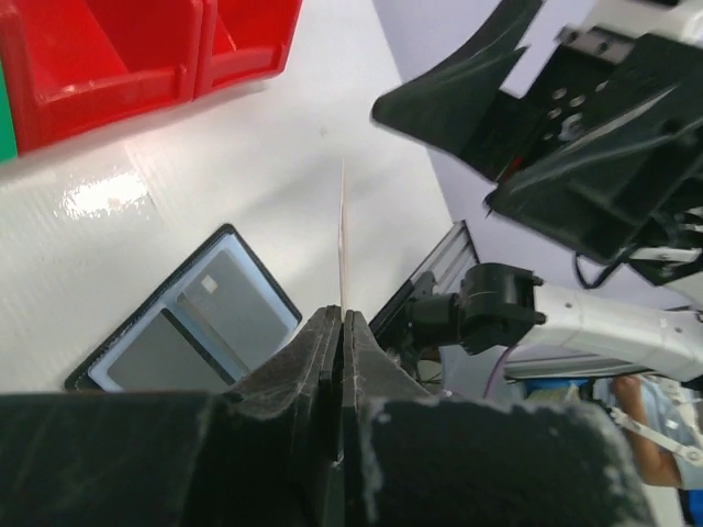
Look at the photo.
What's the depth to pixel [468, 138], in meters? 0.270 m
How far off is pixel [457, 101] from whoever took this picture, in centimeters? 24.4 cm
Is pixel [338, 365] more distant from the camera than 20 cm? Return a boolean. false
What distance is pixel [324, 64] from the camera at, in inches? 19.8 in
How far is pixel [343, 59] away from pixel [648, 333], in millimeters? 469 mm
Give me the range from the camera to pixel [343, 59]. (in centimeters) 54.1 cm
